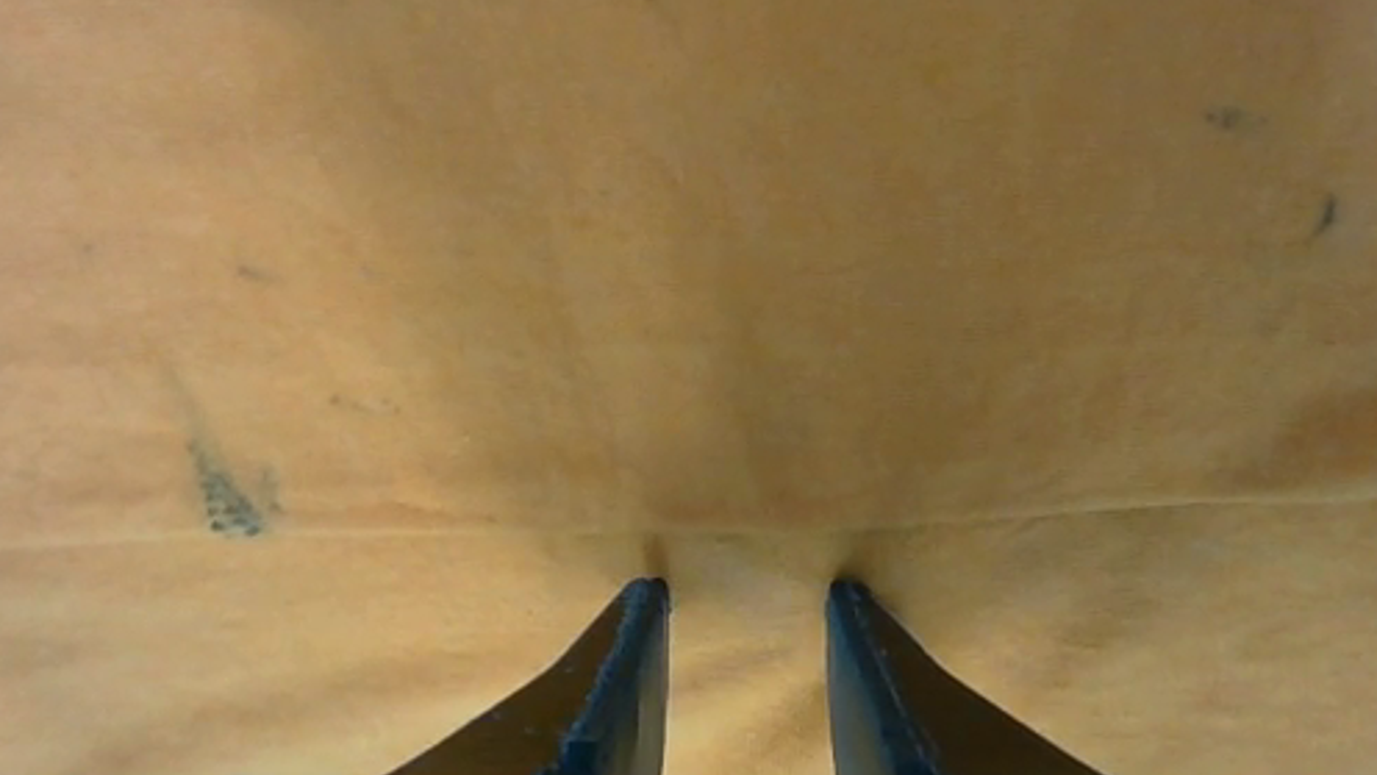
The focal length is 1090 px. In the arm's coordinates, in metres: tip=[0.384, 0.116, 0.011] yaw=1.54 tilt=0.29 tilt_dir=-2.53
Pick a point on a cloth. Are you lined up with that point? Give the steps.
Cloth: pixel (1070, 218)
Where the gripper would land: (747, 600)
Gap right in the image ≈ 0.034 m
Gap up in the image ≈ 0.059 m
Image right, in the arm's axes = (cos(yaw), sin(yaw)) = (cos(1.54), sin(1.54)) = (0.031, 1.000)
Image up, in the arm's axes = (-sin(yaw), cos(yaw)) = (-1.000, 0.031)
Move = gap right × image right + gap up × image up = 0.034 × (0.031, 1.000) + 0.059 × (-1.000, 0.031) = (-0.058, 0.036) m
Goal = tip + move = (0.384, 0.116) + (-0.058, 0.036) = (0.326, 0.152) m
Length of the move = √((-0.058)² + 0.036²) = 0.068 m
Lined up (within 0.02 m)? 0.068 ≥ 0.02, so no
